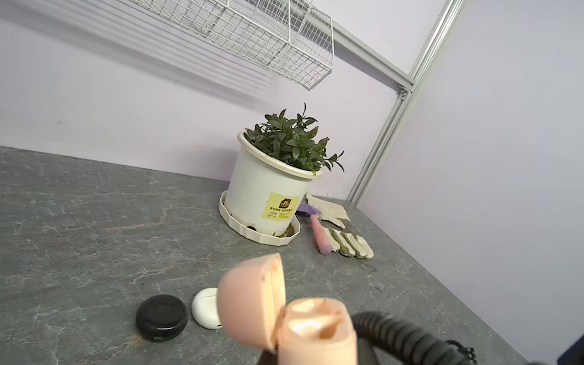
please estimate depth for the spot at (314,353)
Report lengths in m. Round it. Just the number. 0.07
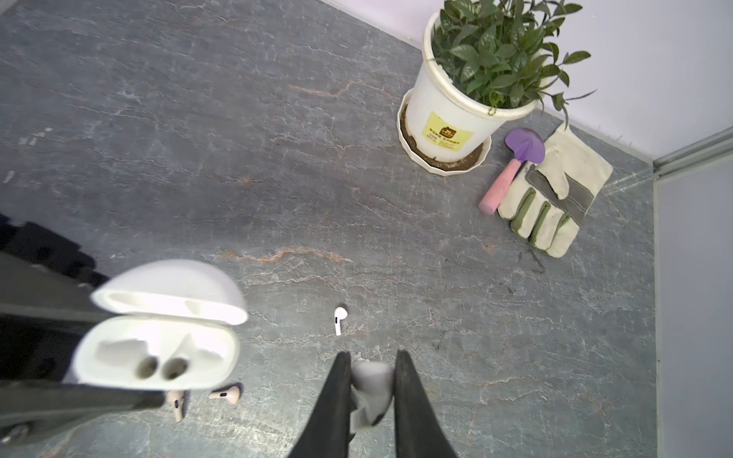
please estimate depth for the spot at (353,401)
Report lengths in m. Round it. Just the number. 0.10
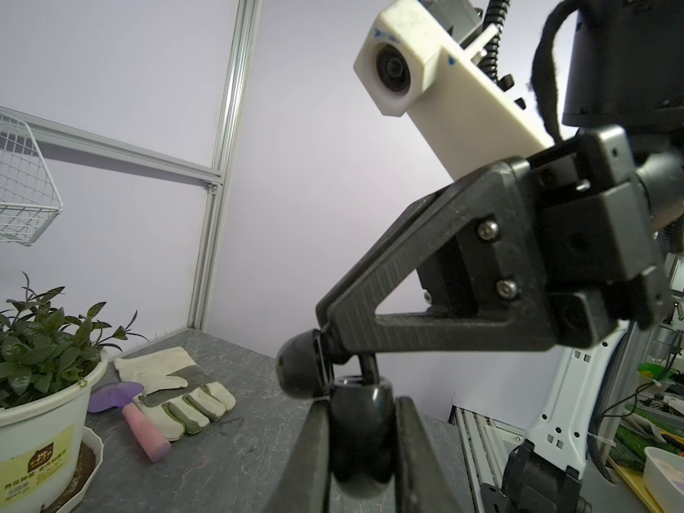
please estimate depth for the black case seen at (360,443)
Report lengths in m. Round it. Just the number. 0.08
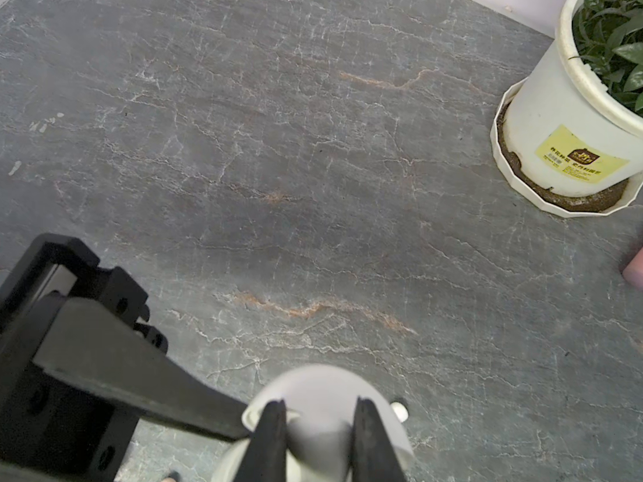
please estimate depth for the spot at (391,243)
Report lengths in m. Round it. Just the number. 0.40
